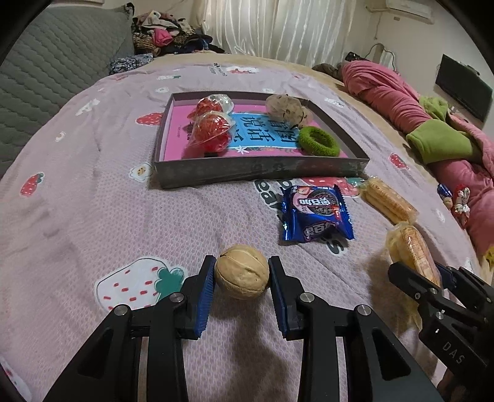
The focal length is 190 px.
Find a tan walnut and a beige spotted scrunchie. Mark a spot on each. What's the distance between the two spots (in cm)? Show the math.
Tan walnut: at (242, 276), depth ≈ 9.9 cm
Beige spotted scrunchie: at (288, 107), depth ≈ 27.7 cm
Offset in the image plane ≈ 22.1 cm
Depth offset = 27.7 − 9.9 = 17.8 cm
Total distance = √(offset in the image plane² + depth offset²) = √(22.1² + 17.8²) = 28.4 cm
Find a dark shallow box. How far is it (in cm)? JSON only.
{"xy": [259, 171], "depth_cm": 21.9}
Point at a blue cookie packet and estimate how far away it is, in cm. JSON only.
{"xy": [314, 211], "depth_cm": 16.9}
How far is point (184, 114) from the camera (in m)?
0.30
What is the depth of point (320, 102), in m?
0.45
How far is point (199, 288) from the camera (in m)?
0.09
